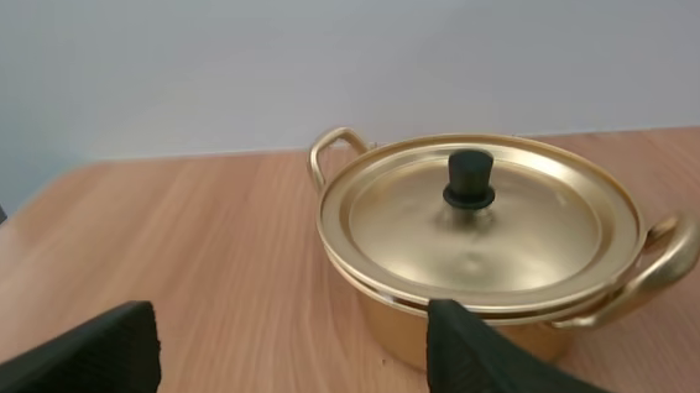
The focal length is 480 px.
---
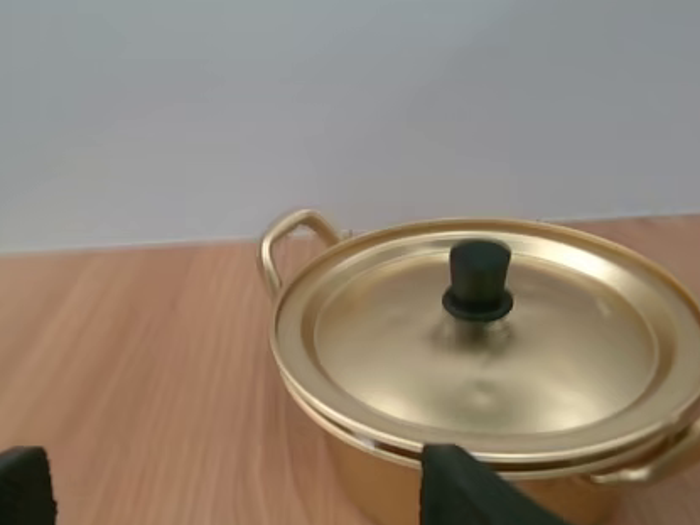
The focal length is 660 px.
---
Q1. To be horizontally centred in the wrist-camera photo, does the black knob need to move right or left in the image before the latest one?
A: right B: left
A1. B

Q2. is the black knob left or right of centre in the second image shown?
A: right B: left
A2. A

